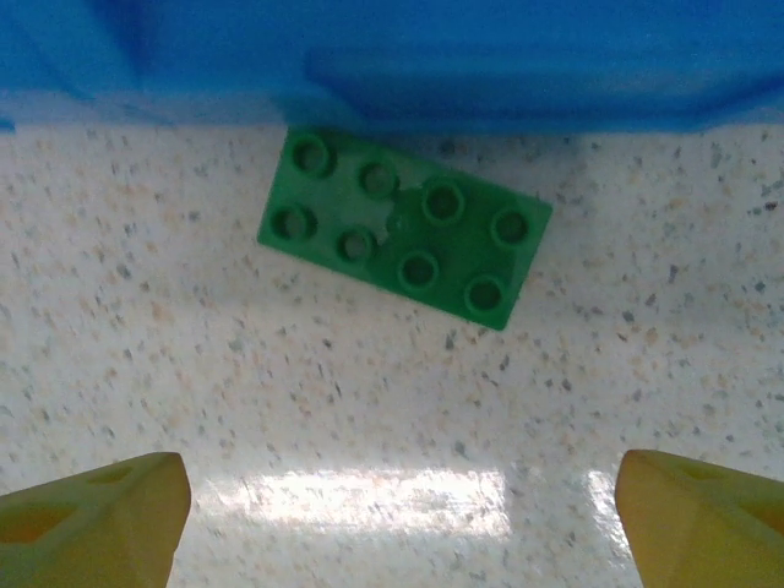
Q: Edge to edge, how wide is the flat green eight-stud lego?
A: around 1.2 inches
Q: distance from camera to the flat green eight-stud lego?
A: around 4.4 inches
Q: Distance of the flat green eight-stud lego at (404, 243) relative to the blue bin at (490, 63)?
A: around 1.9 inches
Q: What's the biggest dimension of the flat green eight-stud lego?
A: around 2.5 inches
